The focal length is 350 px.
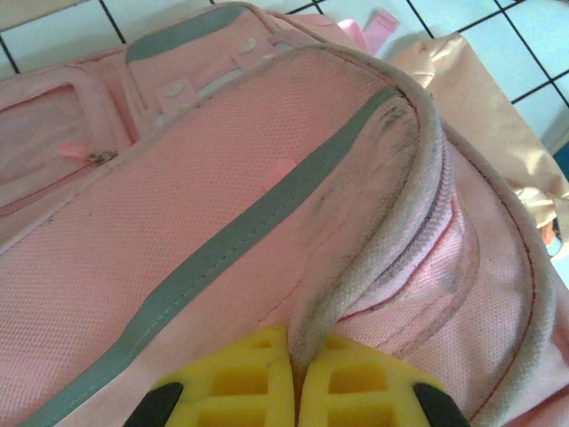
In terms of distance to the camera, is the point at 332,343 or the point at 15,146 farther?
the point at 15,146

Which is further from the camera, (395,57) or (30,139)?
(395,57)

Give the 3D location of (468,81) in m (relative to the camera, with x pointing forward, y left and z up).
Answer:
(0.348, -0.186, 0.134)

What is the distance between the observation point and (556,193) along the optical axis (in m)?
0.330

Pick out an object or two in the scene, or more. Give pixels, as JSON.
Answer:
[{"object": "student bag", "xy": [222, 178]}]

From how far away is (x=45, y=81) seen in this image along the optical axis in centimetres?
31.1

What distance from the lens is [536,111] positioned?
0.389 meters

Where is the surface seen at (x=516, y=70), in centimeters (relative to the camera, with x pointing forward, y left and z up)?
(39.5, -26.5, 16.4)

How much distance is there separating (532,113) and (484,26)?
11.4cm

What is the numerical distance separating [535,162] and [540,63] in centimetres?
15.2

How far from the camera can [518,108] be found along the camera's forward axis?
1.270 feet

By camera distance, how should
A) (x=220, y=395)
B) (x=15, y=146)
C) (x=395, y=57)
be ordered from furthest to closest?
(x=395, y=57) > (x=15, y=146) > (x=220, y=395)

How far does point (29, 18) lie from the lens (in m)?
0.334

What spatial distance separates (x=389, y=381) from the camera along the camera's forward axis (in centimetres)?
6.5

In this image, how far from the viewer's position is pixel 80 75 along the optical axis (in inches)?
12.39

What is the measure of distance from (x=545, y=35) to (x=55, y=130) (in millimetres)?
537

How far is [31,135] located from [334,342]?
33.8 cm

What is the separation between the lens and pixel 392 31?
38.4 centimetres
